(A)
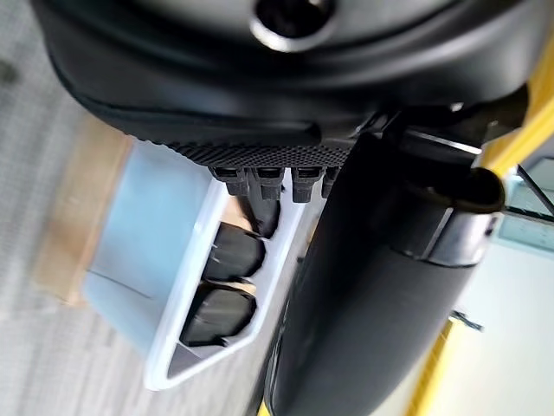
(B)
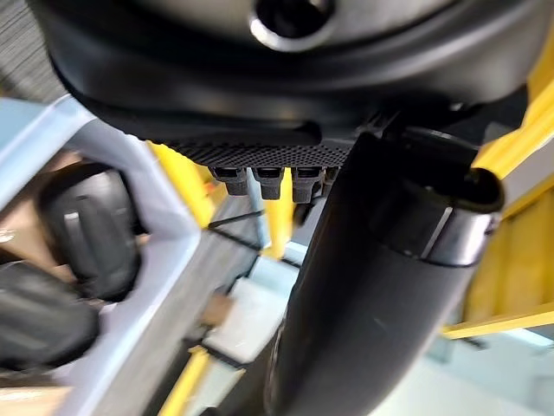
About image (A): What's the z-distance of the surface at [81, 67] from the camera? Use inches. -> 1.9 inches
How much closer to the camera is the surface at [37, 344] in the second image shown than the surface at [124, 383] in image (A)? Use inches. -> 24.4 inches
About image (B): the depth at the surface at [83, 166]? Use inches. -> 15.7 inches
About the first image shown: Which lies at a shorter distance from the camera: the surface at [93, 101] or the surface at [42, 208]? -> the surface at [93, 101]
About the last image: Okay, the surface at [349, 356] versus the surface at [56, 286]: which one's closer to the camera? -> the surface at [349, 356]
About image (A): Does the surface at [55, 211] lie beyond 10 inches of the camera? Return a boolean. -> true
